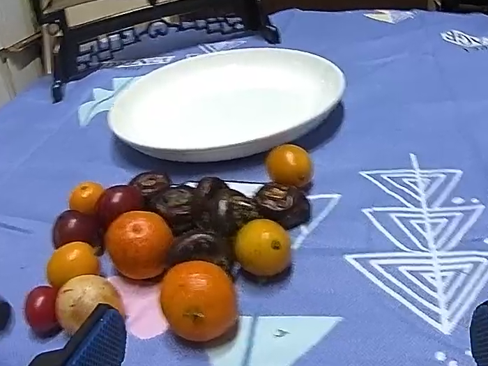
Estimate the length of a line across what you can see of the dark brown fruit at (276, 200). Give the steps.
Physical size ≈ 4.2 cm
Edge pixels: (258, 191), (309, 217)
Size in the image = sqrt((309 - 258)^2 + (217 - 191)^2) = 57 px
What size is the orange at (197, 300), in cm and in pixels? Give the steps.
Physical size ≈ 4.5 cm
Edge pixels: (192, 261), (204, 342)
Size in the image = sqrt((204 - 192)^2 + (342 - 261)^2) = 82 px
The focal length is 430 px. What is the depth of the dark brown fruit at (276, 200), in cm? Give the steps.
Distance from the camera = focal length * physical size / size in the image = 430 * 4.2 / 57 = 31.7 cm
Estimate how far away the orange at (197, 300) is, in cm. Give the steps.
Distance from the camera = focal length * physical size / size in the image = 430 * 4.5 / 82 = 23.6 cm
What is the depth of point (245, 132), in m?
0.426
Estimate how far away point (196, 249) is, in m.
0.254
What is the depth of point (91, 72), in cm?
67.1
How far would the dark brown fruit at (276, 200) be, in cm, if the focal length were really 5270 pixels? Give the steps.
Distance from the camera = focal length * physical size / size in the image = 5270 * 4.2 / 57 = 388.3 cm
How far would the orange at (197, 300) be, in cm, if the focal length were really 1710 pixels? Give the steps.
Distance from the camera = focal length * physical size / size in the image = 1710 * 4.5 / 82 = 93.8 cm
